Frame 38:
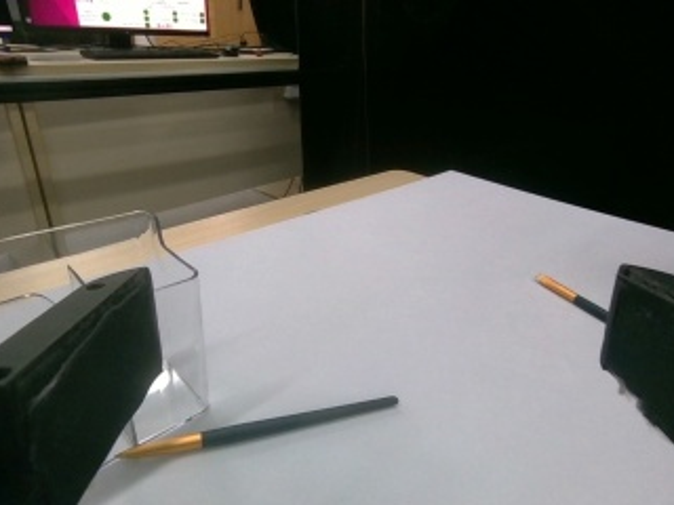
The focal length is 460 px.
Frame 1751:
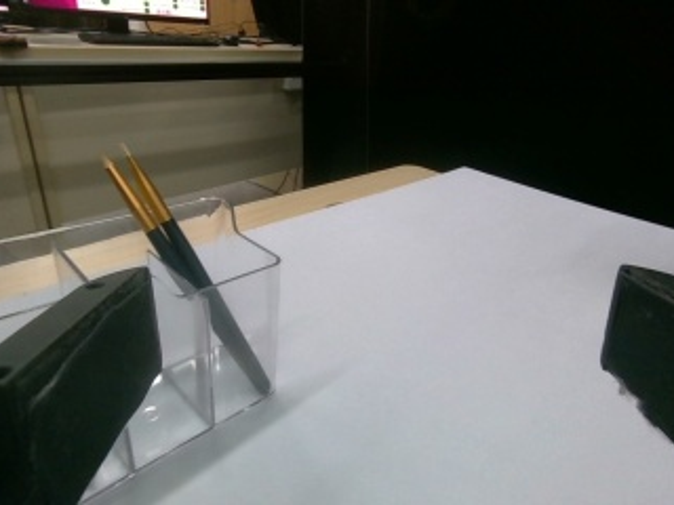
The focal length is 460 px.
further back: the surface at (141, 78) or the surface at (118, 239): surface at (141, 78)
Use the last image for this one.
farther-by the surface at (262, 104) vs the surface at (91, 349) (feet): 6
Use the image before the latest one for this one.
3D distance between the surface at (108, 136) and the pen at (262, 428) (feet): 5
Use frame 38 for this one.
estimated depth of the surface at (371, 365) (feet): 1
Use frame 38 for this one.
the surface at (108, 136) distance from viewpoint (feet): 5
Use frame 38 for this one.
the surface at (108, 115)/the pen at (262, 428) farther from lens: surface at (108, 115)
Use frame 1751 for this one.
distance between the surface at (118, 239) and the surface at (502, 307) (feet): 1
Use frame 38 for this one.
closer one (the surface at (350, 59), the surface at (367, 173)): surface at (350, 59)
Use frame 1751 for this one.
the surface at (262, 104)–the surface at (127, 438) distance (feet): 6
